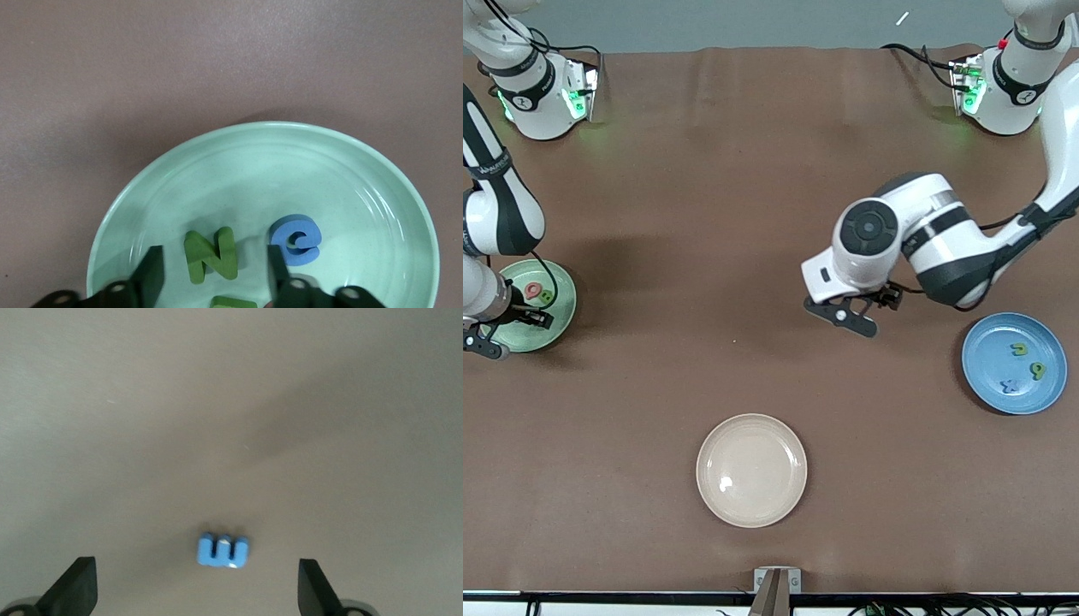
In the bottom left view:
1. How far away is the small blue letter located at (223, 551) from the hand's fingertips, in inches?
That's about 3.8 in.
